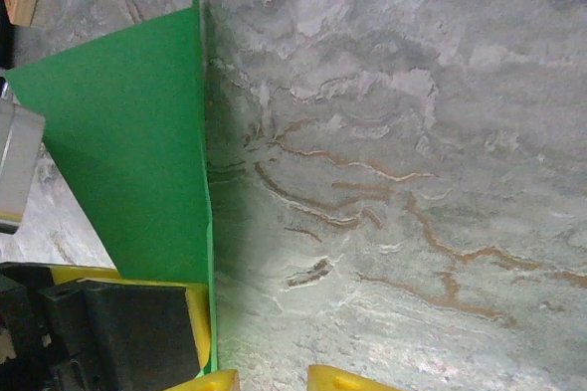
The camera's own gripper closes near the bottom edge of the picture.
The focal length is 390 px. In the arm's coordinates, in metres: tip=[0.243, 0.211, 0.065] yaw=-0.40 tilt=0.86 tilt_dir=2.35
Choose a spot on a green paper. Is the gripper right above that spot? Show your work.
Green paper: pixel (119, 98)
Going straight down, the gripper lands at: (386, 328)
Gap right in the picture ≈ -0.116 m
Gap up in the picture ≈ 0.087 m
Picture right, in the arm's axes = (cos(yaw), sin(yaw)) = (cos(-0.40), sin(-0.40)) = (0.921, -0.389)
Picture up, in the arm's axes = (-sin(yaw), cos(yaw)) = (0.389, 0.921)
Move = gap right × picture right + gap up × picture up = -0.116 × (0.921, -0.389) + 0.087 × (0.389, 0.921) = (-0.073, 0.125) m
Target = tip + move = (0.243, 0.211) + (-0.073, 0.125) = (0.170, 0.336) m
Distance to move = √((-0.073)² + 0.125²) = 0.145 m
Lined up (within 0.02 m)? 0.145 ≥ 0.02, so no
